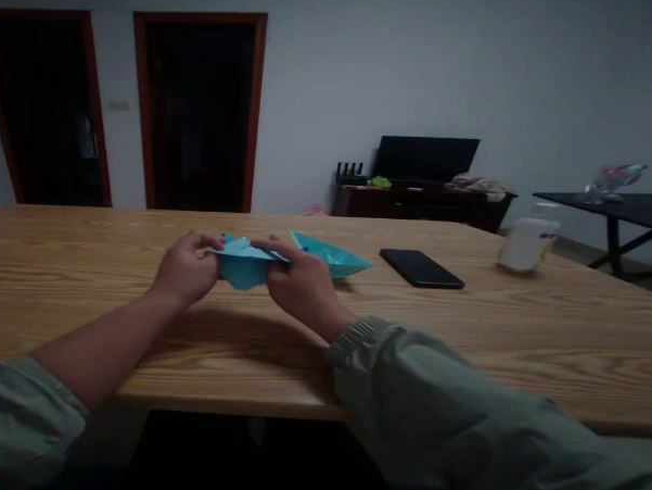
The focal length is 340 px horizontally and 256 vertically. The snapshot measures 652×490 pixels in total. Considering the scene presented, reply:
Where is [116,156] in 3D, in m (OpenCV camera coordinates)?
(-1.537, -0.879, 2.195)

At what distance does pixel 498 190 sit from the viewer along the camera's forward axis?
2.786 meters

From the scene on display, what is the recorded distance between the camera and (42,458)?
0.179m

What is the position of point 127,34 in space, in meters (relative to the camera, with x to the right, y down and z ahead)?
(-1.231, -1.781, 1.858)

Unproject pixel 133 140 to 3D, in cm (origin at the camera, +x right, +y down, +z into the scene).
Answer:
(-135.5, -100.6, 214.2)

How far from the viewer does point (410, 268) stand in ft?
2.121

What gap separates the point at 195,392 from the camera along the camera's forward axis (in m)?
0.288

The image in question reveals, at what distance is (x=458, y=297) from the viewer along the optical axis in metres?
0.569

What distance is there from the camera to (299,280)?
0.354 metres

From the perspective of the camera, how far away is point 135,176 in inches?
88.03

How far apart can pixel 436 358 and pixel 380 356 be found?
46mm

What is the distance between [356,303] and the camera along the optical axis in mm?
504

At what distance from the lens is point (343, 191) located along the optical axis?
2638 mm
